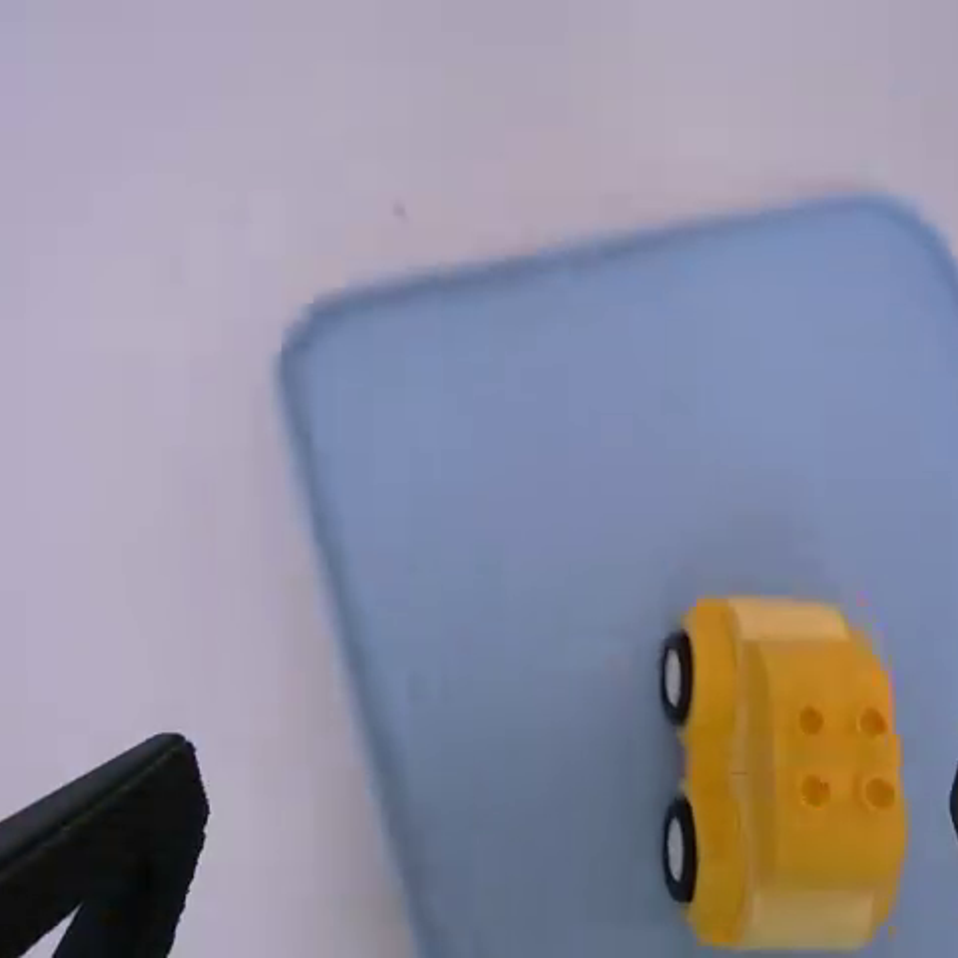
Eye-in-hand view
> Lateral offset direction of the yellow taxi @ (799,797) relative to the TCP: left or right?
right
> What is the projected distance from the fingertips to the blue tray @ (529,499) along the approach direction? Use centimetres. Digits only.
15.7
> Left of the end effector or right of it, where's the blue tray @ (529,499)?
left
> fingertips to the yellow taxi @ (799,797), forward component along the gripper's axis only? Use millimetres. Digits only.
55
